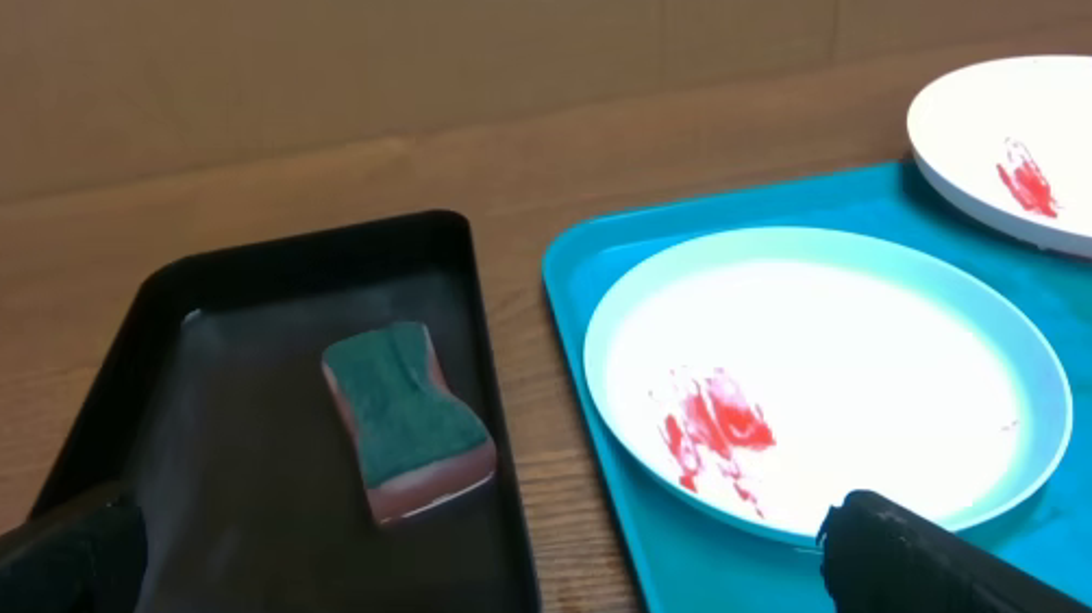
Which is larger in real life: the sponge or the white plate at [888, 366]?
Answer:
The white plate.
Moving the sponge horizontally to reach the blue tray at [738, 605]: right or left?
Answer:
Right.
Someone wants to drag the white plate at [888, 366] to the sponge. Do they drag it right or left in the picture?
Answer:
Left.
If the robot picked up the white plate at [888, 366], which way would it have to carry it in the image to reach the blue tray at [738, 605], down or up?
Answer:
Down.
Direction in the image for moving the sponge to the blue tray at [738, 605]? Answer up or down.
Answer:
Down.
